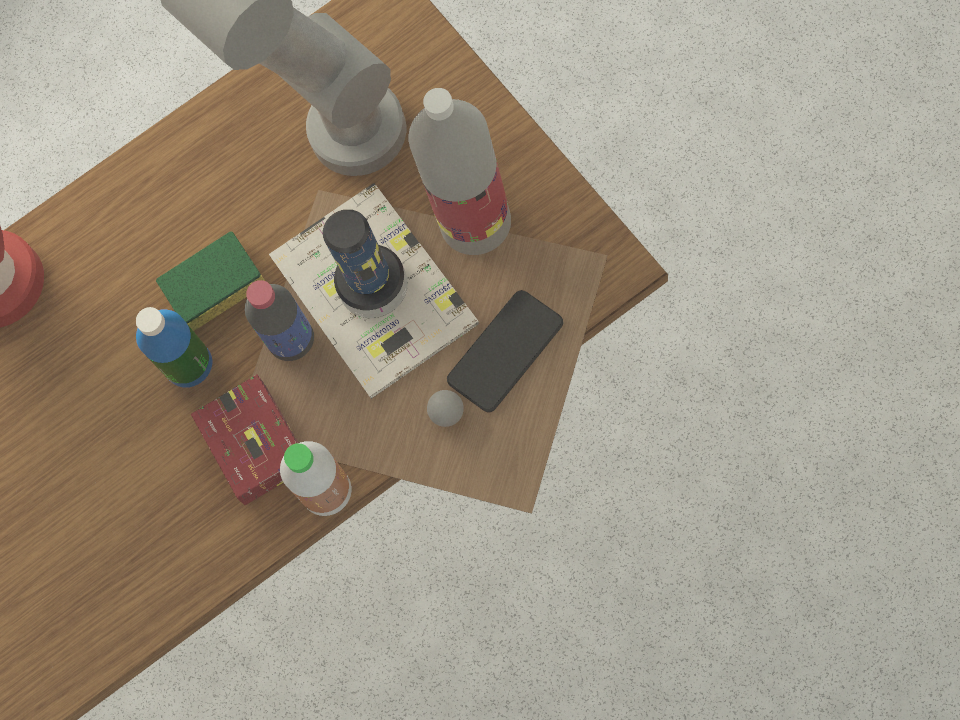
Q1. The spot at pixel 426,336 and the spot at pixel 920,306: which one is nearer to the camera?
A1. The spot at pixel 426,336.

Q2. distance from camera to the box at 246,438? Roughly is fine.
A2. 1.9 metres.

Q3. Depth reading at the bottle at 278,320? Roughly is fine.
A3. 1.9 metres.

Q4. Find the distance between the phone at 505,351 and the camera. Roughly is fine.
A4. 1.9 metres.

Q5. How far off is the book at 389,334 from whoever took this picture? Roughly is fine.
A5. 2.0 metres.

